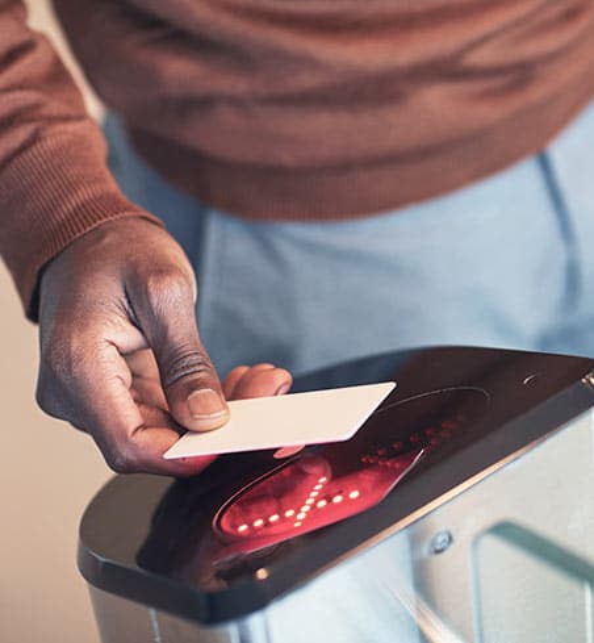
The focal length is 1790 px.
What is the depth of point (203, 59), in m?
0.959
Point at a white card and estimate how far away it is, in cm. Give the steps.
Pixel: (288, 421)
Edge pixels: (164, 455), (393, 387)
Span in the image = sqrt((393 - 164)^2 + (455 - 387)^2) = 239 px
Real span ≈ 9.8 cm
Distance from the camera = focal length * real span / span in the image = 1790 * 9.8 / 239 = 73.4 cm
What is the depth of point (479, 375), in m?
0.799
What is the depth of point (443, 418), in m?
0.763
